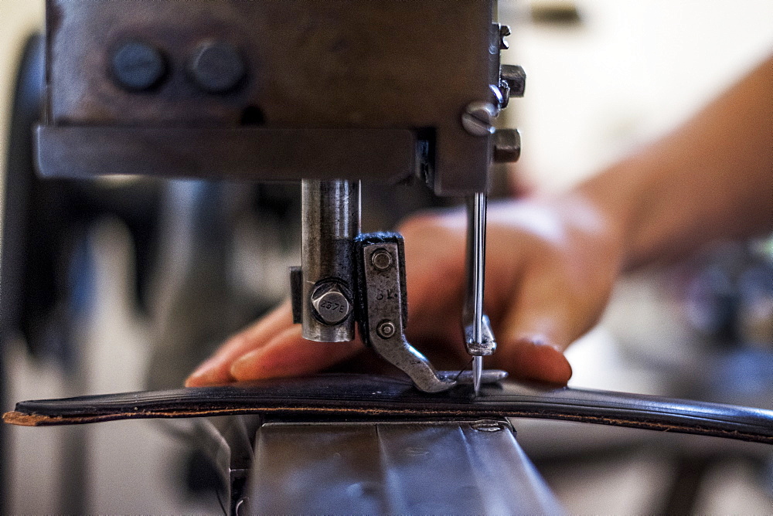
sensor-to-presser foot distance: 0.24 meters
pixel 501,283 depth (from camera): 0.33 meters
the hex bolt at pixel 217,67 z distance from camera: 0.20 meters
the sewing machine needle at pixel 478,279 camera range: 0.24 meters
